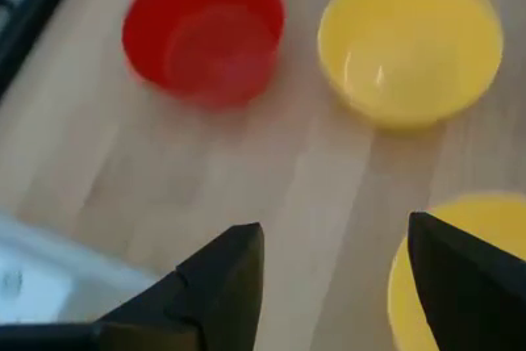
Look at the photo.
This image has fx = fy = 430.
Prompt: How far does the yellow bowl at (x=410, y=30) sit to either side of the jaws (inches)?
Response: 3.2 to the right

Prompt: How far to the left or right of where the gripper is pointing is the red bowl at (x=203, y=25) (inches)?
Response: 3.4 to the left

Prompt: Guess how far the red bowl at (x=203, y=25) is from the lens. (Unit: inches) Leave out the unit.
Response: 14.0

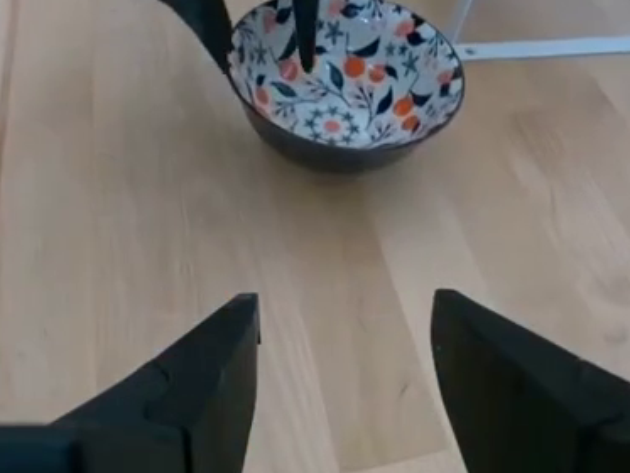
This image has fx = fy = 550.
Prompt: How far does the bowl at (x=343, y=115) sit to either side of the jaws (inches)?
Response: 0.8 to the right

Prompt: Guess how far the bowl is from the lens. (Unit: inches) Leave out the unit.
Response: 12.6

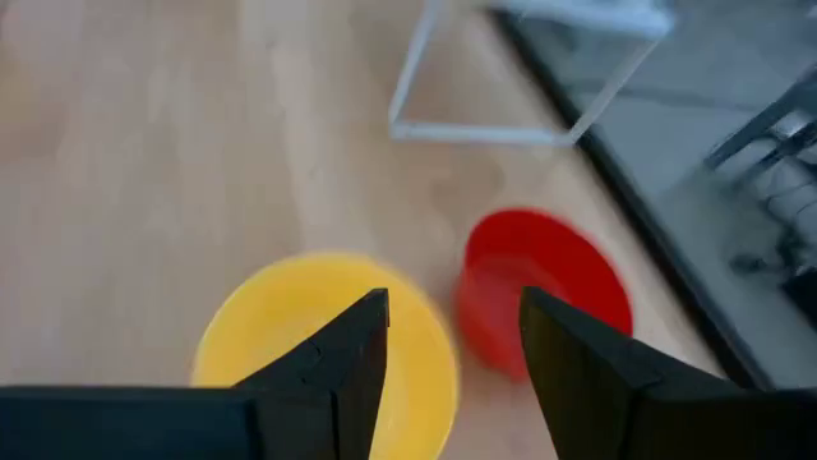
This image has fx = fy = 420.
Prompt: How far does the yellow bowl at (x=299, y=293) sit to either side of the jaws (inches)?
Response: 2.8 to the left

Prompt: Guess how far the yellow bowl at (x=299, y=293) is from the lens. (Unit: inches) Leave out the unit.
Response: 9.0

